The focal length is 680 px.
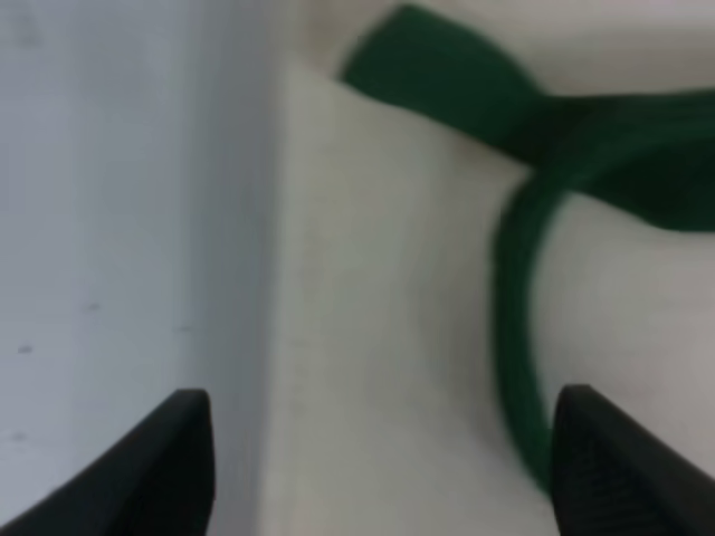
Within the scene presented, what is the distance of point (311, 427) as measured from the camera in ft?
0.911

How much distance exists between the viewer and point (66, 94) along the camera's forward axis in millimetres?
262

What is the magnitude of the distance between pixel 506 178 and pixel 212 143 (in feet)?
0.369

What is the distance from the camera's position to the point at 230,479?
0.933 feet

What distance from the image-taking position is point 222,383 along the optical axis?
280mm

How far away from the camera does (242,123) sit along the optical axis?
0.262 meters

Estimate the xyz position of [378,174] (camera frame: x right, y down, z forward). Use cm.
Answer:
(0.8, -3.4, 25.4)

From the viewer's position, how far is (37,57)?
26.0cm

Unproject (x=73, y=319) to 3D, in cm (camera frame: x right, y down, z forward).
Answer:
(-11.4, 2.3, 27.7)

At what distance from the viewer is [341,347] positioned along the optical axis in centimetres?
26.9

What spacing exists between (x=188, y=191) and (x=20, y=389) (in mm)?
108

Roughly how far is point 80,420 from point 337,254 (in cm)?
12.8

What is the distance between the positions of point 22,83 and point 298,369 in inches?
6.02

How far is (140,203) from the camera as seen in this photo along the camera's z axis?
0.882 ft

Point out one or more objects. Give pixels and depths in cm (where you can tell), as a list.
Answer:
- cream fabric (391, 280): 26.0 cm
- green handle (521, 300)
